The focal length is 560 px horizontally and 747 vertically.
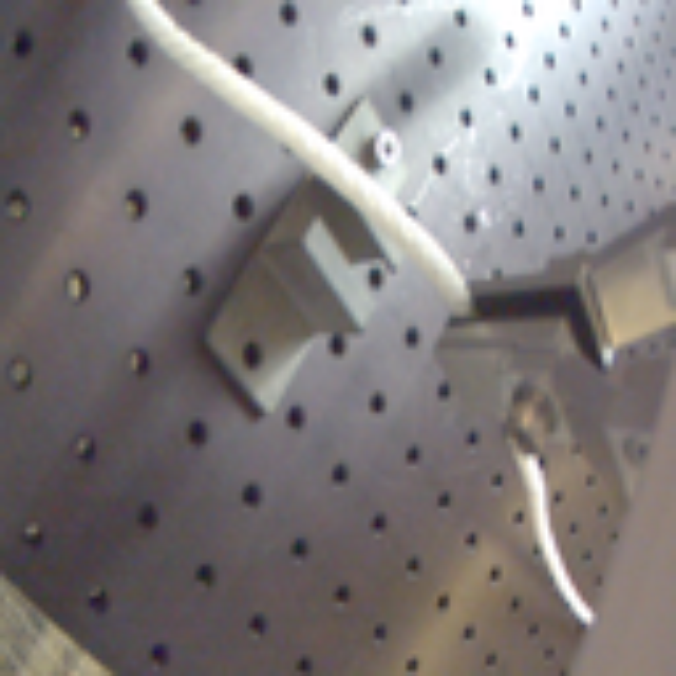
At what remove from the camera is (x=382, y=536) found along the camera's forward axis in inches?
8.12

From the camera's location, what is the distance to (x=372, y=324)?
200 millimetres

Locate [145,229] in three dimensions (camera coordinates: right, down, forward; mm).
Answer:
(-57, -24, 152)

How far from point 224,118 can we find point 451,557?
161 mm

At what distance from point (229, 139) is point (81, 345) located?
6.5 cm

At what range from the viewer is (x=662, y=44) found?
0.354 meters

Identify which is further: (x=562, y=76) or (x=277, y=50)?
(x=562, y=76)

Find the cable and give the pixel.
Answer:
(266, 118)

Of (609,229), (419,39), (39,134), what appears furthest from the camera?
(609,229)

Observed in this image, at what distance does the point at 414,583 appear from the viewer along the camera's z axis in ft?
0.711

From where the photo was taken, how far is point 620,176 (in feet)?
1.013

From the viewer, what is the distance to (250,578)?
0.572 ft

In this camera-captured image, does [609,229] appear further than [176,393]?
Yes

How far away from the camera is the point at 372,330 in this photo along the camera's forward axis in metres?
0.200

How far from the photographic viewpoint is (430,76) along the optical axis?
0.214m

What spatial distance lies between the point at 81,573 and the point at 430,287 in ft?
0.484

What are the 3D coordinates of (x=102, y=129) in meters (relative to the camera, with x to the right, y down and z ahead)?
(-0.068, -0.045, 0.143)

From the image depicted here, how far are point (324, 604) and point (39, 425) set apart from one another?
109 millimetres
